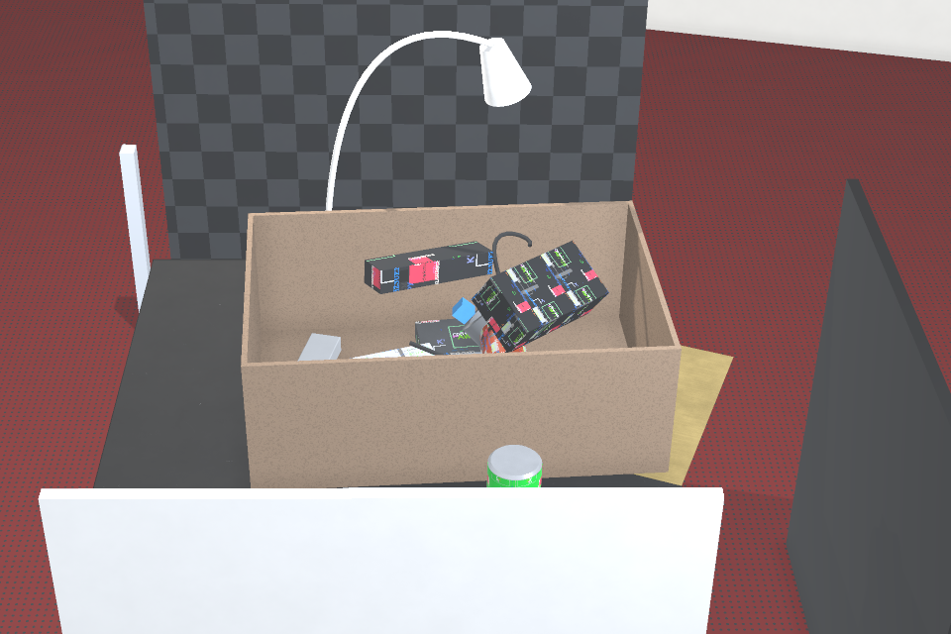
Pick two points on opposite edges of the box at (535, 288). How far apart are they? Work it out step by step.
Real span ~ 10.6 cm
Edge pixels: (523, 263), (556, 328)
Span in pixels = sqrt((556 - 523)**2 + (328 - 263)**2) = 73 px
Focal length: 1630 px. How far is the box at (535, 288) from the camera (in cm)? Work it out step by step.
Depth = focal length * real span / span in pixels = 1630 * 10.6 / 73 = 236.7 cm
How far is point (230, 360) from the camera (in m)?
2.571
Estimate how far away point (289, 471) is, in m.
2.296
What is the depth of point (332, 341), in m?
2.562
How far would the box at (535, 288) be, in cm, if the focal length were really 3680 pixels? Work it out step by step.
Depth = focal length * real span / span in pixels = 3680 * 10.6 / 73 = 534.4 cm
